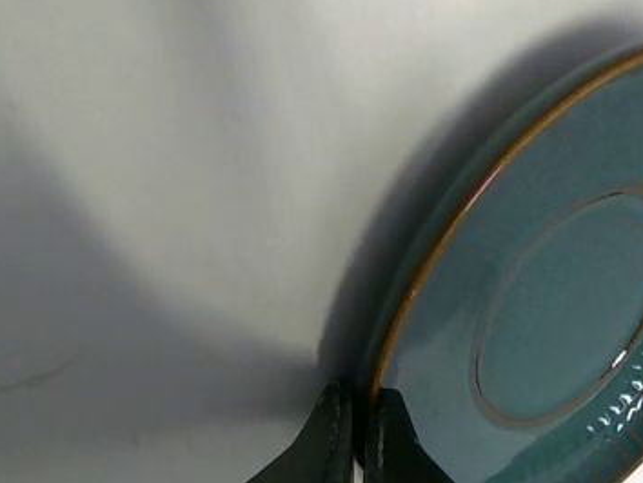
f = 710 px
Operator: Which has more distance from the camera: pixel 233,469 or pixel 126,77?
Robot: pixel 233,469
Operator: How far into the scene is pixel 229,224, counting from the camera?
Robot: 11.5 cm
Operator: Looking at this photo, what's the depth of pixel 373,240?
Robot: 13.5 cm
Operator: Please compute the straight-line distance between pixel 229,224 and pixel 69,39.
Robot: 3.6 cm
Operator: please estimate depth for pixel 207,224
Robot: 11.3 cm
